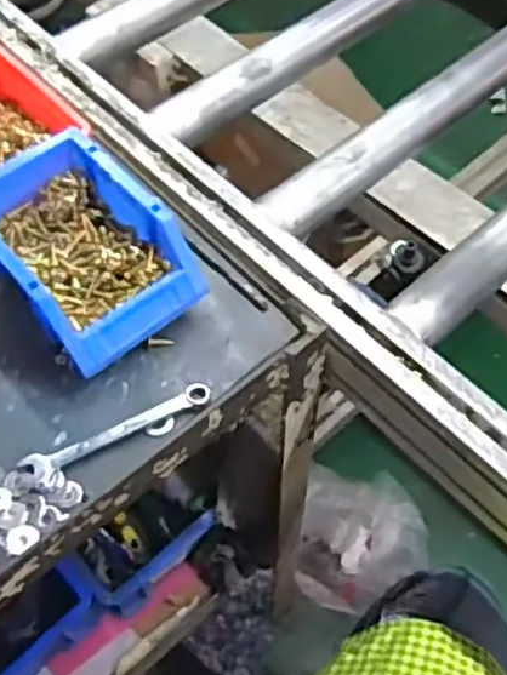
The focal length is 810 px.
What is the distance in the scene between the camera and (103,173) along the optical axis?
22.96 inches

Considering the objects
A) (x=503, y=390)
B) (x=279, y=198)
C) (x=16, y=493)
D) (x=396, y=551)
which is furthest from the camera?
(x=503, y=390)

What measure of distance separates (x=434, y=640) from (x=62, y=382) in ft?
1.143

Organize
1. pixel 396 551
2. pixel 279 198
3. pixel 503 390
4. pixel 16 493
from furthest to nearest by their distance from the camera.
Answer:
pixel 503 390, pixel 396 551, pixel 279 198, pixel 16 493

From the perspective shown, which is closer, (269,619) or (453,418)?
(453,418)

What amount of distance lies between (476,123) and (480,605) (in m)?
1.344

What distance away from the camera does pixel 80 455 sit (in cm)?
52.7

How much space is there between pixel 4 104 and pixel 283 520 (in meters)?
0.474

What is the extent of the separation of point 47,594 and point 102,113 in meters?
0.439

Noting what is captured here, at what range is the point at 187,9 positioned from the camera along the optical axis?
851mm

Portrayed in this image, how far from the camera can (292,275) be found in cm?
62.0

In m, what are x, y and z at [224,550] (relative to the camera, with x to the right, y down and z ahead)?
(-0.028, 0.217, 0.838)

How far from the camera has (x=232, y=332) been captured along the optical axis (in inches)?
22.69

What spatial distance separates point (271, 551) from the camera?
0.854 m

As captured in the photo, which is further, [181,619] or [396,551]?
[396,551]

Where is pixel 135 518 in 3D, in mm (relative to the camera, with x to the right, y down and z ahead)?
(-122, 187, 856)

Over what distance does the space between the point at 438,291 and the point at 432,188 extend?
1.156ft

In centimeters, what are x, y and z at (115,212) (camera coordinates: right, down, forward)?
(-10.0, -9.2, 59.2)

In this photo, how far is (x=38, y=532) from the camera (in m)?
0.502

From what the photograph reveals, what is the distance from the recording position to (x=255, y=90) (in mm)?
772

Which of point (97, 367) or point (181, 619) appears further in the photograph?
point (181, 619)

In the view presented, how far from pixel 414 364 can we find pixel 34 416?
26.5 cm

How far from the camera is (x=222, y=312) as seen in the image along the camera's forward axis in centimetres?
58.8
